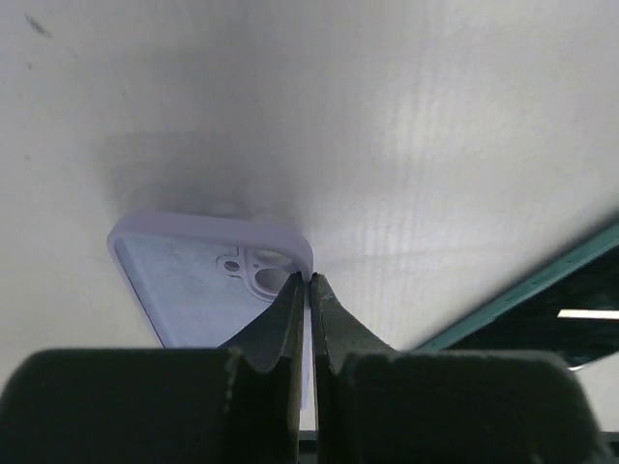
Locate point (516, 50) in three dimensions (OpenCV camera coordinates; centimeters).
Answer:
(6.2, -5.5, 10.7)

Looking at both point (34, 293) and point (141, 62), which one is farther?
point (34, 293)

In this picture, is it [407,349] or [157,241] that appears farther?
[407,349]

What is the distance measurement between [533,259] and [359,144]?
0.093 meters

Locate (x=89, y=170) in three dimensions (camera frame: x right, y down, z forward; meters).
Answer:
(-0.081, -0.027, 0.143)

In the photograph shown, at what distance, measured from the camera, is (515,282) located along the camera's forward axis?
16.8 cm

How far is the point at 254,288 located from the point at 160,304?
0.052 metres

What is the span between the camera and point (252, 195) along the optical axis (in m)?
0.146

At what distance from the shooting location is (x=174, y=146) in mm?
134

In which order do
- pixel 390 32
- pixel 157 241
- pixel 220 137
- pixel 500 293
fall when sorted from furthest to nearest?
pixel 500 293, pixel 157 241, pixel 220 137, pixel 390 32

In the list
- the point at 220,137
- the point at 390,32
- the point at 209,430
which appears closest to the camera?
the point at 209,430

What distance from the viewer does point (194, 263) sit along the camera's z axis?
159 millimetres

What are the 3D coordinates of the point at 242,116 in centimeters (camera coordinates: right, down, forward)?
(-2.1, -4.1, 12.5)

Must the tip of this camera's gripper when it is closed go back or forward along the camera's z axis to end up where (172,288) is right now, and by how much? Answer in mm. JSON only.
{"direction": "forward", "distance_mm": 24}

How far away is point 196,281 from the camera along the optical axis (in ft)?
0.549

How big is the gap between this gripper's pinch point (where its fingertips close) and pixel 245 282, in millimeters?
28

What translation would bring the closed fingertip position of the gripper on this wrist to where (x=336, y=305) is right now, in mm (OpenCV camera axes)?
(11, 1, -42)

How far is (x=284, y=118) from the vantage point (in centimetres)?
12.5

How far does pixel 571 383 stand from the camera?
0.105 feet

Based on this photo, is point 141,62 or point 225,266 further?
point 225,266

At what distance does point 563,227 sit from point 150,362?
6.37 inches

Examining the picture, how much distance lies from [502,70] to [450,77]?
0.050 ft

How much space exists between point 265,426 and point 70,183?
0.137m

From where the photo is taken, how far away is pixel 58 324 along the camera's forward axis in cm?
21.4

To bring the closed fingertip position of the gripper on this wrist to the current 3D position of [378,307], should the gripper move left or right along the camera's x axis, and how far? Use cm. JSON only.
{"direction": "right", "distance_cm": 3.8}

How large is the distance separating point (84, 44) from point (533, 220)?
0.546ft

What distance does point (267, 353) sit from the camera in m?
0.074
